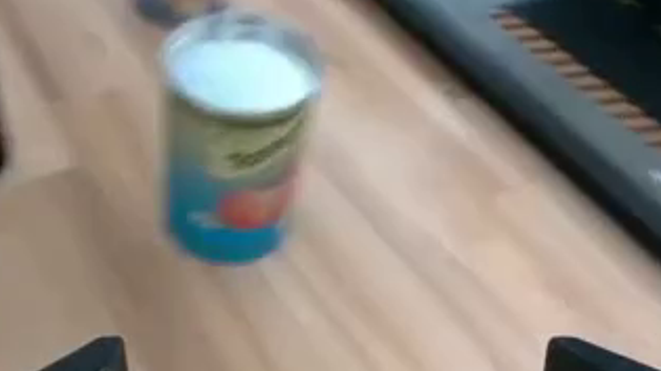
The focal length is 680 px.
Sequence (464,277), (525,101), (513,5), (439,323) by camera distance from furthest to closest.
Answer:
(513,5) → (525,101) → (464,277) → (439,323)

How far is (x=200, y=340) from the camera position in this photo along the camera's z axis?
0.30 meters

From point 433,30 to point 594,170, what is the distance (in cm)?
15.1

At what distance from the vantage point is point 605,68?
2.10 metres

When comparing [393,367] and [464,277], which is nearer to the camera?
[393,367]

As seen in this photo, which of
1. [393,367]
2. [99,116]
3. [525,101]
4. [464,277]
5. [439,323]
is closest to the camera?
[393,367]

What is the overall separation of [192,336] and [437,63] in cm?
27.8

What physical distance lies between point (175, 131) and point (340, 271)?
0.11 meters

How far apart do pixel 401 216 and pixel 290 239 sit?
2.63 inches

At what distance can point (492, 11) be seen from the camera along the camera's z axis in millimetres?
2233

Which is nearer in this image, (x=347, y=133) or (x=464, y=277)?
(x=464, y=277)

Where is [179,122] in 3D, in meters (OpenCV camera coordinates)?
(-0.063, -0.026, 0.285)

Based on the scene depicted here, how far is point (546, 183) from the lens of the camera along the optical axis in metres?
0.43

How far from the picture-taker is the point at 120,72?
422 millimetres

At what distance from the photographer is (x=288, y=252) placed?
350mm

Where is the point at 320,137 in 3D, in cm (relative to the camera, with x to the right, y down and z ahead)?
(-0.7, -2.8, 41.6)

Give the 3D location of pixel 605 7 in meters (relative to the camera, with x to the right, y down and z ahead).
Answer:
(0.900, -0.581, 2.371)

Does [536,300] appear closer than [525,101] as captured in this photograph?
Yes

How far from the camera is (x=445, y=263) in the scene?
366 millimetres

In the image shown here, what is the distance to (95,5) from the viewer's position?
1.527ft

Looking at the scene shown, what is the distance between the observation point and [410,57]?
1.609 feet

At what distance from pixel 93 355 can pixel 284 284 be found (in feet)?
0.81

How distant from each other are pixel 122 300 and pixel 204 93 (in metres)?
0.11
